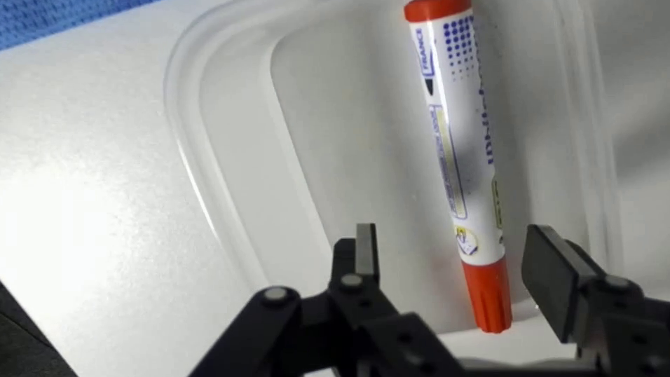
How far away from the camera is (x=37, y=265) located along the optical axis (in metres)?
0.250

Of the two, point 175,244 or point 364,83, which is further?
point 175,244

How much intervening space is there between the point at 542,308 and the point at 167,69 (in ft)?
0.518

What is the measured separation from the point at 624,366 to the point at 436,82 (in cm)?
11.1

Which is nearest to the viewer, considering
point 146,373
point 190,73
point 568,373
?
point 568,373

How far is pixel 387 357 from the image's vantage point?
9.4cm

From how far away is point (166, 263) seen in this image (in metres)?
0.241

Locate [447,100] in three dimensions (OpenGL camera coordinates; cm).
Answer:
(3.9, 3.1, -17.7)

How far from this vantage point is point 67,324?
26.5cm

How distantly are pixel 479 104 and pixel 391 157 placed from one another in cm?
4.2

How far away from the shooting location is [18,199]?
9.25 inches

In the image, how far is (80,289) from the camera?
0.832 feet

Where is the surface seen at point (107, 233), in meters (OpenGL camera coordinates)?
(-0.102, -0.020, -0.237)

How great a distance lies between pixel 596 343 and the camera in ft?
0.348

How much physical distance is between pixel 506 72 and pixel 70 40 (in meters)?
0.163

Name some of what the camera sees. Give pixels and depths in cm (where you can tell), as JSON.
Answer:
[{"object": "clear plastic tub", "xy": [184, 119]}, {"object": "white counter", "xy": [91, 174], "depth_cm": 22.5}, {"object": "marker", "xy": [458, 132], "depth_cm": 18.2}]

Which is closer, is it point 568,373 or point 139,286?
point 568,373

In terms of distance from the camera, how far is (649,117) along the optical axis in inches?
7.28
